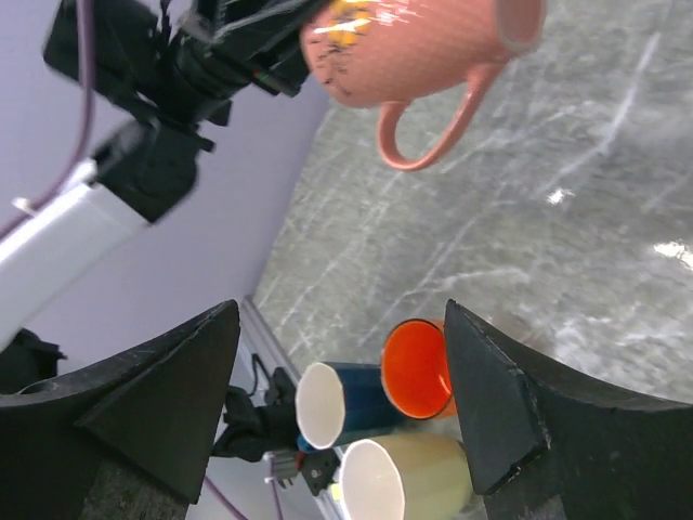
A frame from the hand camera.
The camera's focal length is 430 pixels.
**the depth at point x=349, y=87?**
About 23 cm.

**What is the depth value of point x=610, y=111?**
Approximately 36 cm.

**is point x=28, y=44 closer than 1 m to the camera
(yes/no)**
yes

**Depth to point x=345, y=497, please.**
It's about 38 cm away.

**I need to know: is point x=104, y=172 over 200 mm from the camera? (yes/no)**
yes

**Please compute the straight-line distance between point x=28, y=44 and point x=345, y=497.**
They're about 62 cm apart.

